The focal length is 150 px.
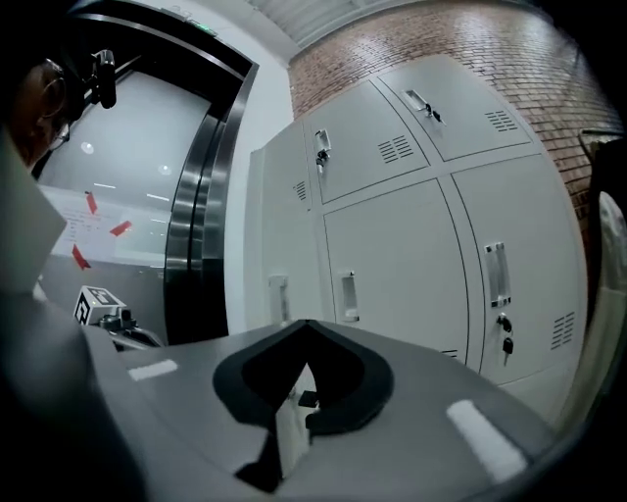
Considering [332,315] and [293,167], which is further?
[293,167]

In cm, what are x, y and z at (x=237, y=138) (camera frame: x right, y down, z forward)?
(-38.6, -55.7, 59.9)

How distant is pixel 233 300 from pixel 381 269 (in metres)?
0.47

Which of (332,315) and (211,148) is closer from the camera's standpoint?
(332,315)

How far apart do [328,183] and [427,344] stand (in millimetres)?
420

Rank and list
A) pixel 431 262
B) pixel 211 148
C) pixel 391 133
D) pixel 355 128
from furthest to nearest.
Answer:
pixel 211 148 > pixel 355 128 > pixel 391 133 > pixel 431 262

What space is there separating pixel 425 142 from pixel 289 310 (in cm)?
53.5

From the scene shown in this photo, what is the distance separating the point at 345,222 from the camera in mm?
332

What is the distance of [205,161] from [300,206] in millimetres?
649

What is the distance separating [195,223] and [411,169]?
73.9 centimetres

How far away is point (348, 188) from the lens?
13.28 inches

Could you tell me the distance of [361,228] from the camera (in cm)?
30.8

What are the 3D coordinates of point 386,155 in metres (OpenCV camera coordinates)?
(0.167, -0.214, 0.287)

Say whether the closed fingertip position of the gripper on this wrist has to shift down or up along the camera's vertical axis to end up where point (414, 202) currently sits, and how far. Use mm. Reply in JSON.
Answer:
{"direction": "up", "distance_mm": 143}

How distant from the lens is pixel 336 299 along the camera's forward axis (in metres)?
0.32

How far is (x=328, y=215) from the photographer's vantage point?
361 millimetres

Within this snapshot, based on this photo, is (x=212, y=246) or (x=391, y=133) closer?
(x=391, y=133)

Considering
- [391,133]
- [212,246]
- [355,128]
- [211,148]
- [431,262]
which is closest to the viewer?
[431,262]

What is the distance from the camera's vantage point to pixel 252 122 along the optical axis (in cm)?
70.5

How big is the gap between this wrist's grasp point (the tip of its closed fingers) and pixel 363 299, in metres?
0.21

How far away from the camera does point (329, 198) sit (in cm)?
36.6

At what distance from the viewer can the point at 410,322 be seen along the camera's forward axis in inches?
8.91

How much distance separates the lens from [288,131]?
1.691 feet

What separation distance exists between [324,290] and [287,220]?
0.784 feet

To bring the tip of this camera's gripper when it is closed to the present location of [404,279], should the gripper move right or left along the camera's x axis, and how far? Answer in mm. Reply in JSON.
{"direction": "right", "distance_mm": 173}

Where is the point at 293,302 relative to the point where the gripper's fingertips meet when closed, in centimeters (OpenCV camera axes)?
(-4.9, 9.5, 28.5)

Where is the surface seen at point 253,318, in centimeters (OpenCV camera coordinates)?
(-21.9, 25.1, 48.5)
